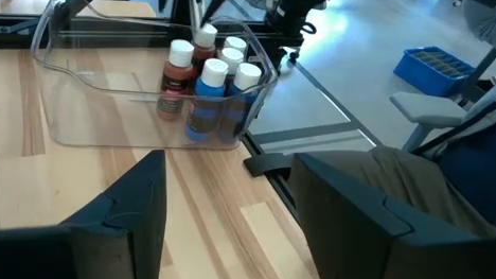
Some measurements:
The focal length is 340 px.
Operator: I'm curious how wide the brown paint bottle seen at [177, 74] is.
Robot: Around 3.4 centimeters.
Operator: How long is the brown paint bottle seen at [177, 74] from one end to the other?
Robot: Around 9.2 centimeters.
